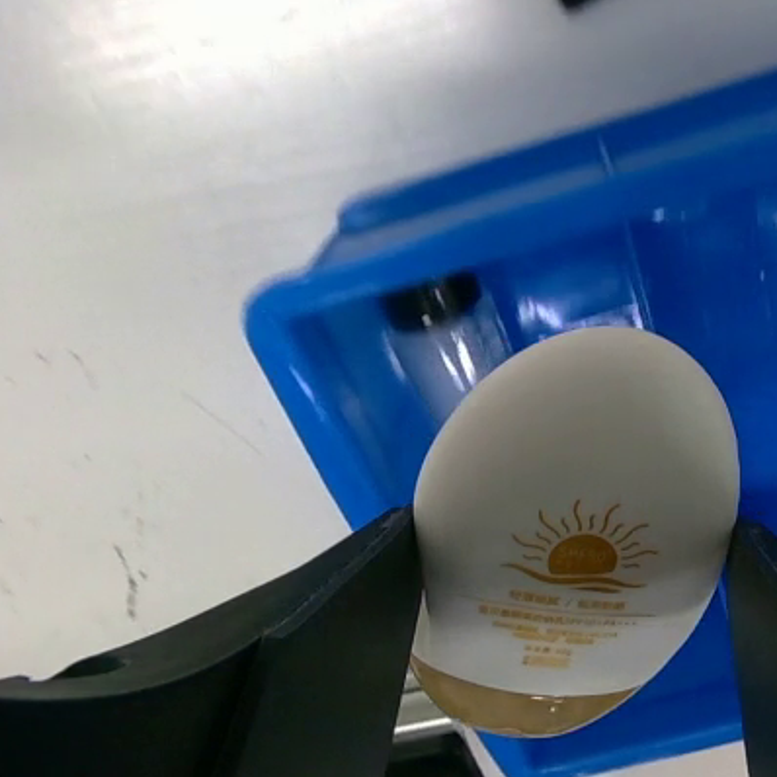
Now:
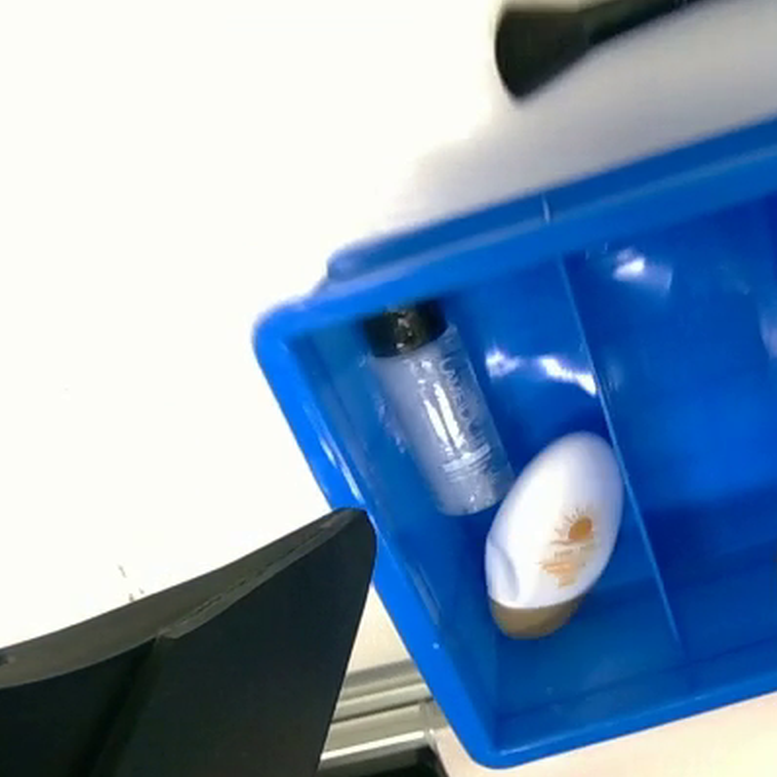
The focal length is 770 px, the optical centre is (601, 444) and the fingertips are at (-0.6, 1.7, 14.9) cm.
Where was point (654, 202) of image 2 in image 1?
[746, 148]
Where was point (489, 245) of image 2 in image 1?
[541, 204]
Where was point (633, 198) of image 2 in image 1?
[718, 143]
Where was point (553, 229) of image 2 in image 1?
[619, 183]
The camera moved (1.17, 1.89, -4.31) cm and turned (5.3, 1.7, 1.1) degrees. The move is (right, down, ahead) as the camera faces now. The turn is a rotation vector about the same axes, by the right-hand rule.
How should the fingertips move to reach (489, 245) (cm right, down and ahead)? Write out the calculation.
Same point in image 1: (541, 204)
Lens distortion: small
Corrected for the turn = (541, 204) rotated by (-5.3, -1.7, -1.1) degrees = (516, 281)
Disparity in y = 281 - 245 = 36 px
Pixels from centre = 281 - 444 = -163 px
Depth = (focal length * move down - pixels from centre * move ahead) / disparity = (770 * 1.89 - (-163) * (-4.31)) / 36 = (1455.3 - 702.53) / 36 = 752.77 / 36 = 20.9 cm
Right of the camera = (x - centre x) * depth / focal length = (489 - 601) * 20.9 / 770 = -3.0 cm
Down from the camera = (y - centre y) * depth / focal length = (245 - 444) * 20.9 / 770 = -5.4 cm
Offset = (right, down, depth) - fingertips = (-3.0, -5.4, 20.9) - (-0.6, 1.7, 14.9) = (-2.4, -7.1, 6.0) cm
Would the fingertips close on that exact spot? no
